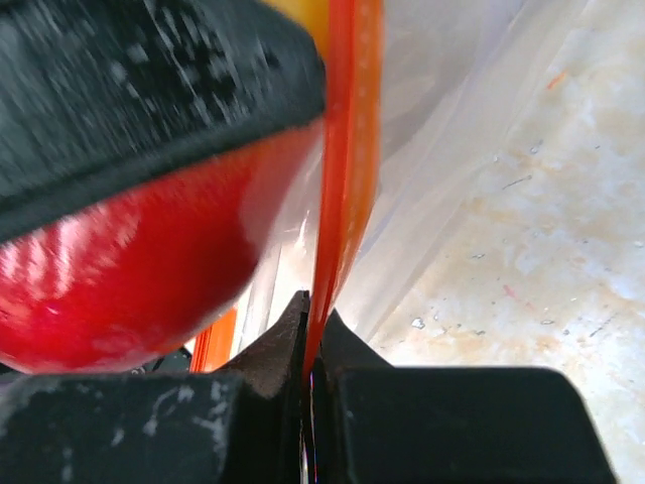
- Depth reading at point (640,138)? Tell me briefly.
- It's about 238 millimeters away.
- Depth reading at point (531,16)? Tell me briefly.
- It's about 258 millimeters away.
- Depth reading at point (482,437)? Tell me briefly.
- It's about 31 millimeters away.
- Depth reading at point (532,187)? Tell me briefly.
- It's about 262 millimeters away.
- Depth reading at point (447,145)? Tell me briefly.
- It's about 285 millimeters away.
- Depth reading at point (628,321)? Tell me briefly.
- It's about 243 millimeters away.
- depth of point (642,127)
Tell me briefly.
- Roughly 237 millimeters from the viewpoint.
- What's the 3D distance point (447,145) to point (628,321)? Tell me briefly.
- approx 161 millimeters
